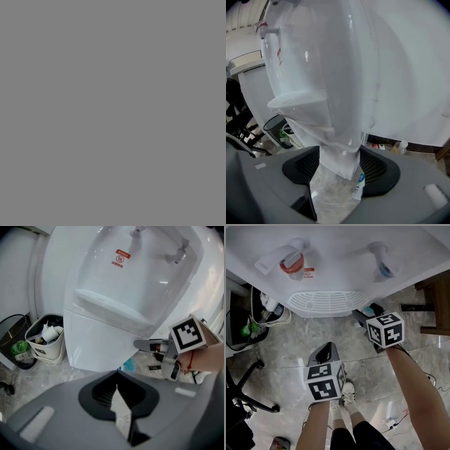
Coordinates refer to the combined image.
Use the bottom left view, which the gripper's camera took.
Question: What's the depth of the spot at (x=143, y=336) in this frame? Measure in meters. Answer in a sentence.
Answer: The range from the camera to the spot at (x=143, y=336) is 0.220 m.

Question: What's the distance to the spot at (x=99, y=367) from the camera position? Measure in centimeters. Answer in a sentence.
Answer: The distance from the camera to the spot at (x=99, y=367) is 37.2 cm.

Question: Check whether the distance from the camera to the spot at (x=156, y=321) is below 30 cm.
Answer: yep

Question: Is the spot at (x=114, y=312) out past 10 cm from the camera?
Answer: yep

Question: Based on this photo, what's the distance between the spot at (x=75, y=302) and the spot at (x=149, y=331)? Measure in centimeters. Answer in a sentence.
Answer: Measured point to point, the spot at (x=75, y=302) and the spot at (x=149, y=331) are 23.3 cm apart.

